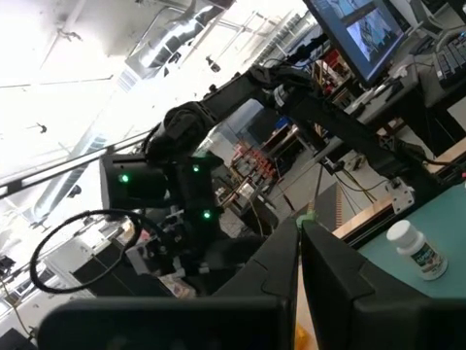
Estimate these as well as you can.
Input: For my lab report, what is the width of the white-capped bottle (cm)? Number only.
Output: 4.0
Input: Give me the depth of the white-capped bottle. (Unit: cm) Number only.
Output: 48.3
